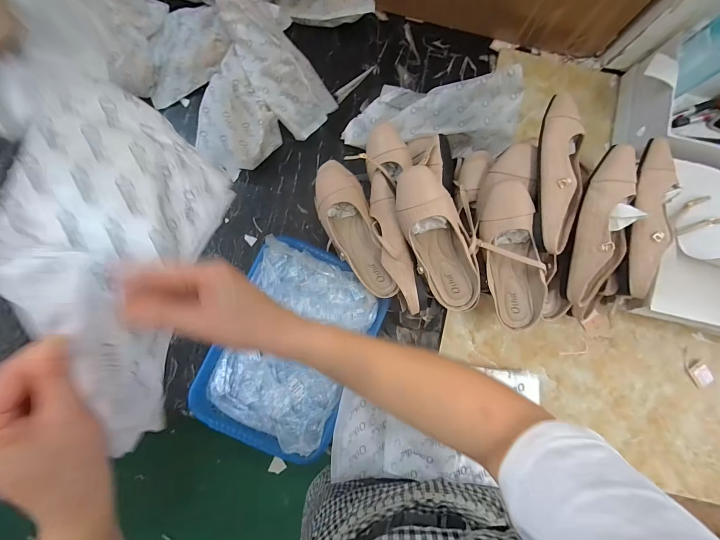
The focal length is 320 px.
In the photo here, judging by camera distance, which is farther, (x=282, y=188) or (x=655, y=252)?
(x=282, y=188)

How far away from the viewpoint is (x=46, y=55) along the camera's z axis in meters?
0.279

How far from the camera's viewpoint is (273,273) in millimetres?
526

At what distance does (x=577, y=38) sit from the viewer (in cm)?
65.0

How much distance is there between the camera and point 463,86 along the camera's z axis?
0.571 m

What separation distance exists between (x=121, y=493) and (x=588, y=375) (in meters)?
1.552

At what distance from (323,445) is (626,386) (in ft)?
1.910

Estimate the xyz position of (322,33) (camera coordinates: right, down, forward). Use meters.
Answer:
(-0.081, -0.511, 0.687)

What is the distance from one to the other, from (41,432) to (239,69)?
0.659 metres

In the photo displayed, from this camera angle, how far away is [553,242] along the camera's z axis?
44.0cm

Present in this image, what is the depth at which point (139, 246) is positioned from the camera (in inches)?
12.15

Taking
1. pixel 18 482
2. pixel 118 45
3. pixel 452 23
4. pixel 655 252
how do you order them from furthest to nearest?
pixel 452 23 > pixel 118 45 > pixel 655 252 > pixel 18 482

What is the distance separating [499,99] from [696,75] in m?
0.328

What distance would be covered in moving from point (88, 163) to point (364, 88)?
0.537 m

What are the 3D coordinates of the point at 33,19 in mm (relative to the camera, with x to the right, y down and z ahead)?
(-266, -204, 259)

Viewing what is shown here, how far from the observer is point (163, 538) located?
1.204 m

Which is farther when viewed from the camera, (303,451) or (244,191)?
(244,191)

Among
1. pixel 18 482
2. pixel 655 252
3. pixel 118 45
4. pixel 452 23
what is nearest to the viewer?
pixel 18 482

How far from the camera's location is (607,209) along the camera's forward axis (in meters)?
0.441

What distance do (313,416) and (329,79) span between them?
0.663m

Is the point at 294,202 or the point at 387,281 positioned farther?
the point at 294,202

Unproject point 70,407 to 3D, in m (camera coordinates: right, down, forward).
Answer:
(-0.195, 0.093, 0.214)

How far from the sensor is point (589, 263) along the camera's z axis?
46.6cm
